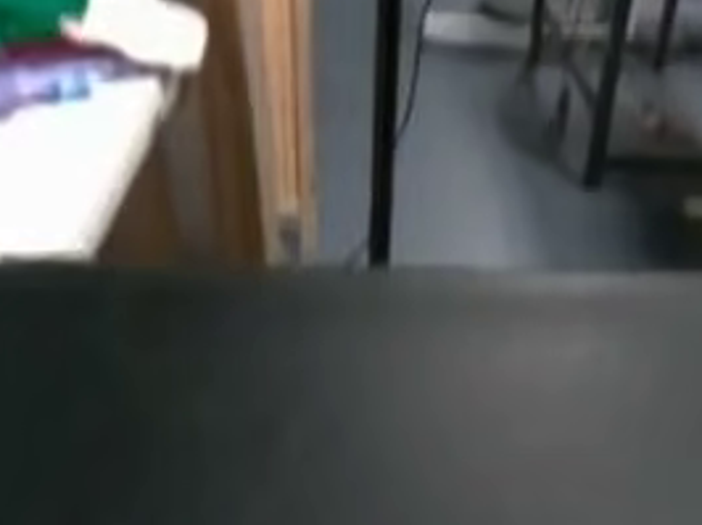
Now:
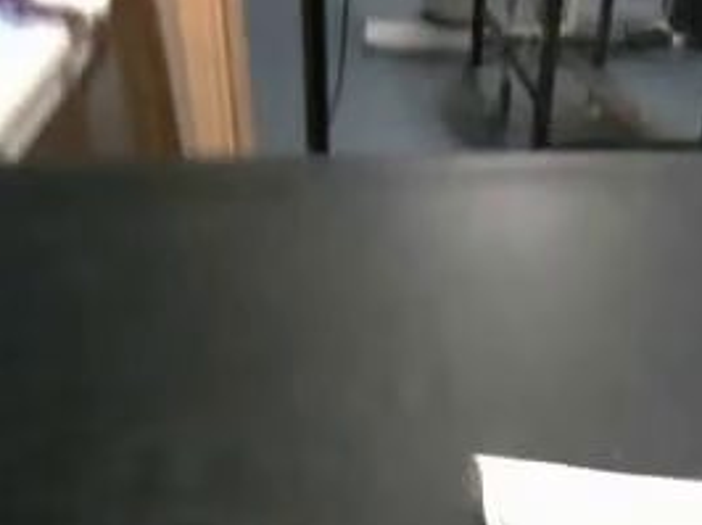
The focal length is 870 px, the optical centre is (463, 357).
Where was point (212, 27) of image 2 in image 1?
[281, 36]
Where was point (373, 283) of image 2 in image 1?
[485, 441]
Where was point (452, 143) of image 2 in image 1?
[509, 154]
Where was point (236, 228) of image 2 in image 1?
[346, 362]
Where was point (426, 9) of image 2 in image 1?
[484, 0]
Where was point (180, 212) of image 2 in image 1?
[290, 339]
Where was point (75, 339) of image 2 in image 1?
[199, 500]
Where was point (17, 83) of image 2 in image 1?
[116, 155]
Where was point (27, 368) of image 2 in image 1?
out of view
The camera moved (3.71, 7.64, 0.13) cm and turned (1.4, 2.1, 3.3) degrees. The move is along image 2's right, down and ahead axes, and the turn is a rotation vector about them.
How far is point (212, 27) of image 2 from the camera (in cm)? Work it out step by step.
Same point in image 1: (281, 36)
Lens distortion: small
Corrected for the turn = (281, 36) rotated by (-1.4, -2.1, -3.3) degrees = (232, 69)
Parallax in y = 69 - 27 = 42 px
Pixels from centre = 69 - 357 = -288 px
Depth = (focal length * move down - pixels from centre * move ahead) / parallax = (870 * 7.64 - (-288) * 0.13) / 42 = (6646.8 - (-37.44)) / 42 = 6684.24 / 42 = 159.1 cm
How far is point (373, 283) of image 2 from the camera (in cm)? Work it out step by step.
Same point in image 1: (485, 441)
Lens distortion: small
Corrected for the turn = (485, 441) rotated by (-1.4, -2.1, -3.3) degrees = (459, 462)
Parallax in y = 462 - 283 = 179 px
Pixels from centre = 462 - 357 = 105 px
Depth = (focal length * move down - pixels from centre * move ahead) / parallax = (870 * 7.64 - 105 * 0.13) / 179 = (6646.8 - 13.65) / 179 = 6633.15 / 179 = 37.1 cm
